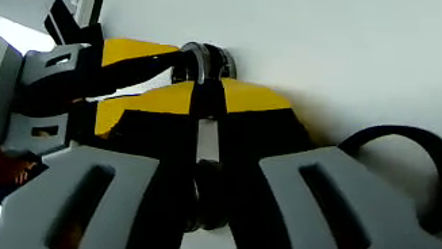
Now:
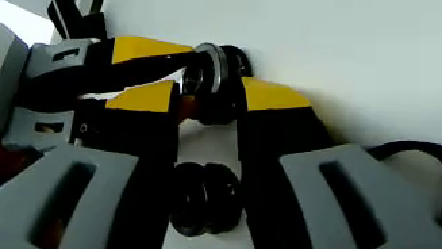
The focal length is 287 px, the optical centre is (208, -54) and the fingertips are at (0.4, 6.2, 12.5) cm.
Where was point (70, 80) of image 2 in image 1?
[64, 84]
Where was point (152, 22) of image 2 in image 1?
[144, 26]
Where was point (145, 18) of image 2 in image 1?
[138, 23]
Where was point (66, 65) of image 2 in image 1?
[59, 70]
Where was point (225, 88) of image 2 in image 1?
[211, 85]
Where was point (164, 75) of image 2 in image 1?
[152, 75]
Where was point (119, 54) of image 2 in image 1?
[108, 57]
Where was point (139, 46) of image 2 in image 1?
[127, 48]
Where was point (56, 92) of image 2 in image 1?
[50, 97]
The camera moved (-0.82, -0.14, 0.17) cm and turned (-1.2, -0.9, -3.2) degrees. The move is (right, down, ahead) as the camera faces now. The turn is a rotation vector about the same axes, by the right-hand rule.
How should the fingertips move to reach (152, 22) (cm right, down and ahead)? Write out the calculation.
Match in image 1: (144, 26)
Lens distortion: small
Corrected for the turn = (144, 26) rotated by (1.2, 0.9, 3.2) degrees = (145, 16)
Parallax in x = 145 - 152 = -7 px, too small to triangulate
Depth: about 29.0 cm
Right of the camera: about -5.9 cm
Down from the camera: about 8.0 cm
From the fingertips = (right, down, depth) - fingertips = (-5.9, 8.0, 29.0) - (0.4, 6.2, 12.5) = (-6.3, 1.8, 16.5) cm
Would the fingertips close on that exact spot? no
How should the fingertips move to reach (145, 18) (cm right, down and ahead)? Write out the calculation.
Match in image 1: (138, 23)
Lens distortion: small
Corrected for the turn = (138, 23) rotated by (1.2, 0.9, 3.2) degrees = (139, 12)
Parallax in x = 139 - 145 = -6 px, too small to triangulate
Depth: about 31.7 cm
Right of the camera: about -7.2 cm
Down from the camera: about 8.3 cm
From the fingertips = (right, down, depth) - fingertips = (-7.2, 8.3, 31.7) - (0.4, 6.2, 12.5) = (-7.6, 2.1, 19.2) cm
Would the fingertips close on that exact spot? no
